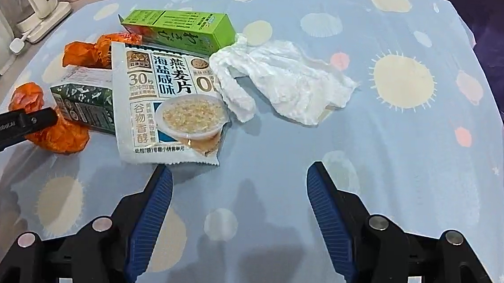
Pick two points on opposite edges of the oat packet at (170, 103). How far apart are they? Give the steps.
True size: about 8.8 cm
Edge pixels: (113, 102), (224, 104)
Size in pixels = sqrt((224 - 113)^2 + (104 - 102)^2) = 111 px
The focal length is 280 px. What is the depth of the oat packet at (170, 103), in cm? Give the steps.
Depth = focal length * true size / size in pixels = 280 * 8.8 / 111 = 22.2 cm
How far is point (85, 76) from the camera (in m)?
0.24
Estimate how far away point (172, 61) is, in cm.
23.6
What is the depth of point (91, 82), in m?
0.23
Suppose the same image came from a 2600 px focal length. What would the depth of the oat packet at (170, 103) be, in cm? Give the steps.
Depth = focal length * true size / size in pixels = 2600 * 8.8 / 111 = 206.1 cm
